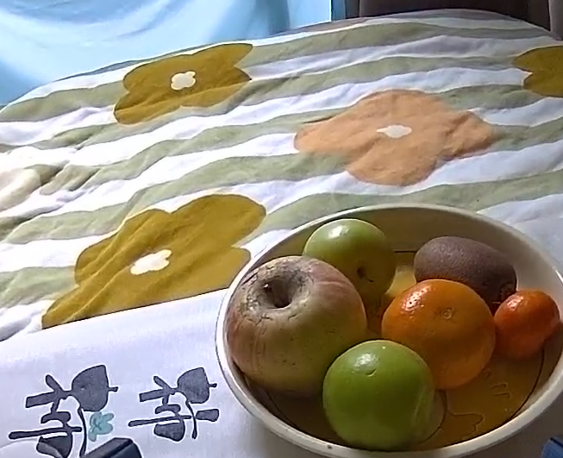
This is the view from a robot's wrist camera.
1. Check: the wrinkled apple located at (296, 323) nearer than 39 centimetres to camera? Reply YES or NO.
YES
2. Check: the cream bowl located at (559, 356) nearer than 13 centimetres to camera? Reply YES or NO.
NO
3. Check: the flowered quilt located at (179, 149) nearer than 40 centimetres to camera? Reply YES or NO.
NO
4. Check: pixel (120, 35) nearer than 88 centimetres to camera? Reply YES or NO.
NO
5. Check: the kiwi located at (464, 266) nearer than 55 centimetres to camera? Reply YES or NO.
YES
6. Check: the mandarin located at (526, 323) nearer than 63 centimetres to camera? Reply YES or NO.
YES
